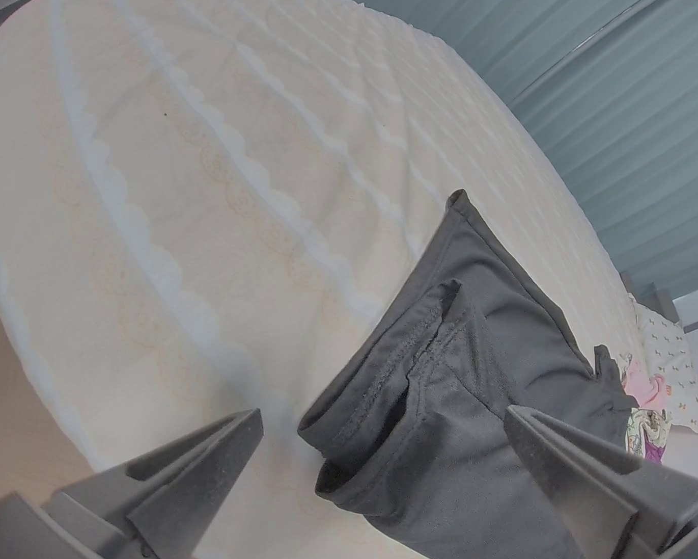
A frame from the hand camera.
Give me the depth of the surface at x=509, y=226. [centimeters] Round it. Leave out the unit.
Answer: 32
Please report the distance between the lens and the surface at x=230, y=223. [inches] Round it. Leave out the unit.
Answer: 5
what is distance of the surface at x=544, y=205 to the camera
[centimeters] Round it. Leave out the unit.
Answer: 48
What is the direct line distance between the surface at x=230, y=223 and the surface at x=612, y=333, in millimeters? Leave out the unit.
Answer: 824
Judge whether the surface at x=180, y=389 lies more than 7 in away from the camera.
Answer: no
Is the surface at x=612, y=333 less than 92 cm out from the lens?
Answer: yes
